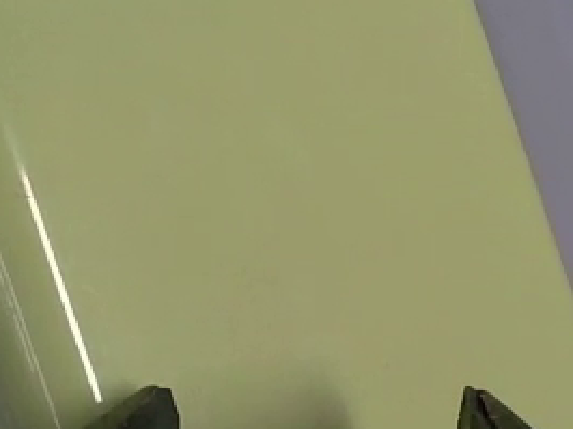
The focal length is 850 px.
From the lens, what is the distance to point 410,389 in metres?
0.177

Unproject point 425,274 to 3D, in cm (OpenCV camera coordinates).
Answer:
(3.1, 1.4, 18.7)

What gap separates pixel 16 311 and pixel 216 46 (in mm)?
67

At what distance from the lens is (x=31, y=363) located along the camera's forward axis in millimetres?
147

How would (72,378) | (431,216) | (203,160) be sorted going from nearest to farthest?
(72,378) < (203,160) < (431,216)

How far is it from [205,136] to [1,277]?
1.87 inches

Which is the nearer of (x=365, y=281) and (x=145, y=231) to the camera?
(x=145, y=231)

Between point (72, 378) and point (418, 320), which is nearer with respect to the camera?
point (72, 378)

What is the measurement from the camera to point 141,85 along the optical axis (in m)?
0.167

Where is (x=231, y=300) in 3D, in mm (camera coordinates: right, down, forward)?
(-10, 17, 163)

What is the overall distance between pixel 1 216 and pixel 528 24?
0.366 metres

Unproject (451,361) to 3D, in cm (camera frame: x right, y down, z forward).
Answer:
(3.7, 3.3, 18.4)

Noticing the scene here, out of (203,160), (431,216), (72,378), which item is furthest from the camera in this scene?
(431,216)

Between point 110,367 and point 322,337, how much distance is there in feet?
0.143

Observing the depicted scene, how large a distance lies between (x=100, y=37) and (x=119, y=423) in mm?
76

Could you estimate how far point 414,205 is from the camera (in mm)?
191

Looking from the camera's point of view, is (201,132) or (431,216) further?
(431,216)

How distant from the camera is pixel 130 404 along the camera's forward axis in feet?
0.447

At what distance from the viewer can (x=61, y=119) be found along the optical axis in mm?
157

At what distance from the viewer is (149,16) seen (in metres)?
0.172

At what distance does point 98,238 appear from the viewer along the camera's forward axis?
0.505ft

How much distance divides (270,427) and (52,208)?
57mm

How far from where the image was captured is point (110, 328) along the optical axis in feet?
0.495
